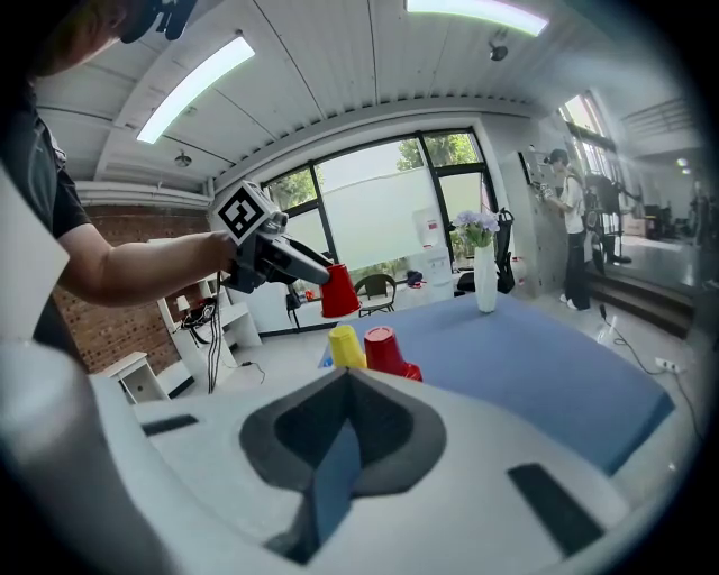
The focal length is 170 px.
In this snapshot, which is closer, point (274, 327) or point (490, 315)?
point (490, 315)

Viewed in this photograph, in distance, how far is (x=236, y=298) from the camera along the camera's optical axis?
2.68 metres

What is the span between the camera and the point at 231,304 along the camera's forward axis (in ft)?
8.90

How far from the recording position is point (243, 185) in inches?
7.20

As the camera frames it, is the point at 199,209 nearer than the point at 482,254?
No

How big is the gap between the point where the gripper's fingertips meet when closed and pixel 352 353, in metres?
0.19

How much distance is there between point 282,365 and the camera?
182.8 centimetres

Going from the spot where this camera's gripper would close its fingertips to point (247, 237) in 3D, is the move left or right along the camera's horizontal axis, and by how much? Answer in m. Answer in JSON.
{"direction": "left", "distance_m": 0.127}

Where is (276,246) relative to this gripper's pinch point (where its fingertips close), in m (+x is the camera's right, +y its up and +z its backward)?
(-0.094, 0.109, -0.117)

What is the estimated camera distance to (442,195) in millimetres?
2114

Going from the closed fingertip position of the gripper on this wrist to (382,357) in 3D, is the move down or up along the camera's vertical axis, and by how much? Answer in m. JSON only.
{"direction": "down", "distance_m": 0.053}

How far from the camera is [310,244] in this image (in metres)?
2.65

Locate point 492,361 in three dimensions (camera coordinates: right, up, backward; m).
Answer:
(0.314, -0.163, -0.286)

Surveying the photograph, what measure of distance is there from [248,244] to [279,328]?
109.95 inches

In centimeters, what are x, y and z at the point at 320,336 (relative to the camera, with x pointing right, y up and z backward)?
(-40.8, -72.5, -238.7)

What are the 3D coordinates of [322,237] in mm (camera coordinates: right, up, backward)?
(-406, 772, -2588)

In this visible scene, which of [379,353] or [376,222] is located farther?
[376,222]

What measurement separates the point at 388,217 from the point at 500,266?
1.61 meters

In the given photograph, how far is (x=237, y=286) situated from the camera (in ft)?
0.82

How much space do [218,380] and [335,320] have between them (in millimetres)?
1756

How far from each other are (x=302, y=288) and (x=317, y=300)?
343mm

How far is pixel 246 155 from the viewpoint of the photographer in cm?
196.3

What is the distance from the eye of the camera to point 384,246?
2478 millimetres

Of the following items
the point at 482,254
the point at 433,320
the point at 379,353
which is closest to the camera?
the point at 379,353

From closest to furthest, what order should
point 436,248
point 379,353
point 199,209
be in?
1. point 379,353
2. point 436,248
3. point 199,209

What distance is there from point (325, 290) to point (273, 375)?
1882 mm

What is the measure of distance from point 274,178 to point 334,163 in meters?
1.02
